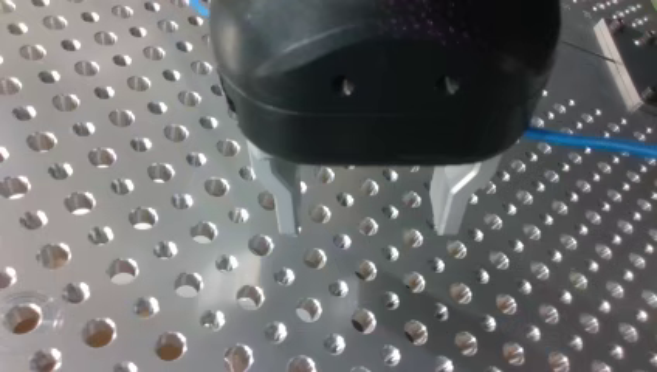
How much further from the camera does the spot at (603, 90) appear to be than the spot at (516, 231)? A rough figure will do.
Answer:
0.10 metres.
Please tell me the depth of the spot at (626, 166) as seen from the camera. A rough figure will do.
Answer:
0.27 metres.
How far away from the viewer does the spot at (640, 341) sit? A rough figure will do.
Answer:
0.20 metres.
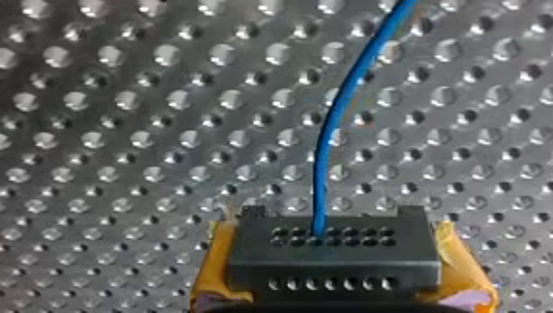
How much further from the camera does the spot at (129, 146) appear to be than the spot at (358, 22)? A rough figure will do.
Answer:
0.05 metres.
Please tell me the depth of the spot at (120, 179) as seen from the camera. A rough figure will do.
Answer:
0.26 metres.
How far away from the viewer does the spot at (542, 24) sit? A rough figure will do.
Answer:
0.19 metres.
